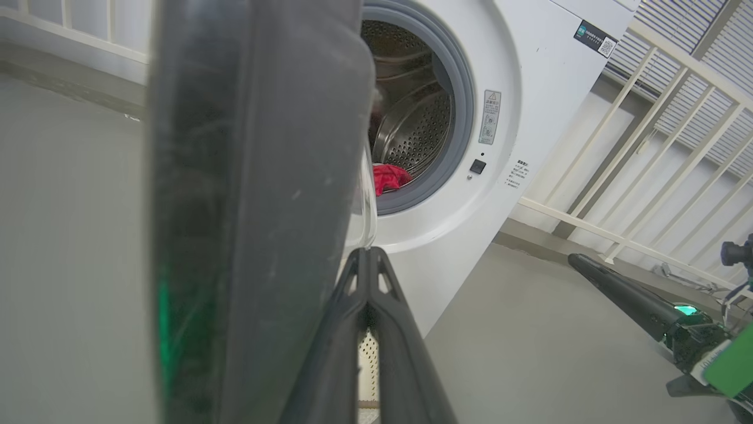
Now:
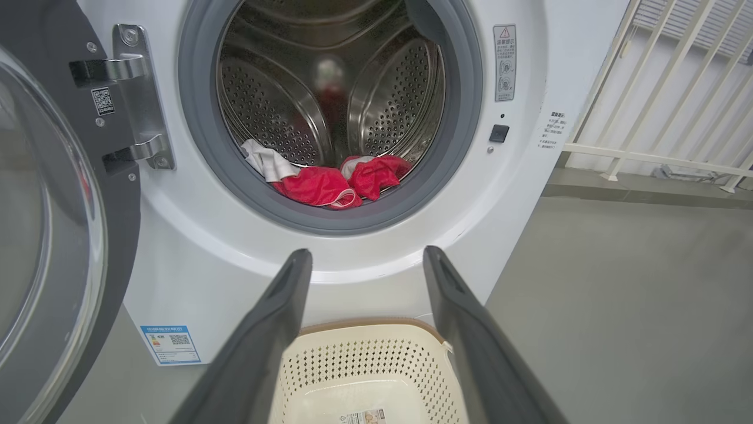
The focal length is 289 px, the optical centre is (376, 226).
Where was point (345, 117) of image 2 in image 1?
[375, 134]
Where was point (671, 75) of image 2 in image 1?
[681, 179]
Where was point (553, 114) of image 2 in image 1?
[519, 162]
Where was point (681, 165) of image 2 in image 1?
[681, 267]
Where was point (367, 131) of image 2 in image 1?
[390, 150]
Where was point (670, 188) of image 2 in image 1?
[665, 286]
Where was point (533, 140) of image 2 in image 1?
[501, 177]
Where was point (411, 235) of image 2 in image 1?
[396, 229]
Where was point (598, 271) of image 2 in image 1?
[569, 336]
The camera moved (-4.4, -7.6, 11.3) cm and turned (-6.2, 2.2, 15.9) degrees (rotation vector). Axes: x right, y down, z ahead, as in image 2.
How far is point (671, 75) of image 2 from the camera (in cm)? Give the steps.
In image 1: (681, 179)
Lens distortion: too large to triangulate
Estimated depth ≈ 127.2 cm
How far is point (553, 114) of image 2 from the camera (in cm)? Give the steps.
In image 1: (519, 162)
Lens distortion: small
Without the rotation = (519, 162) rotated by (6.2, -2.2, -15.9) degrees = (483, 94)
Shift in x = 483 − 553 = -70 px
Pixels from centre = 483 − 376 = 107 px
Depth = (focal length × move right − pixels from centre × move ahead) / shift = (289 × (-4.4) − 107 × 11.3) / (-70) = (-1271.6 − 1209.1) / (-70) = -2480.7 / (-70) = 35.4 cm
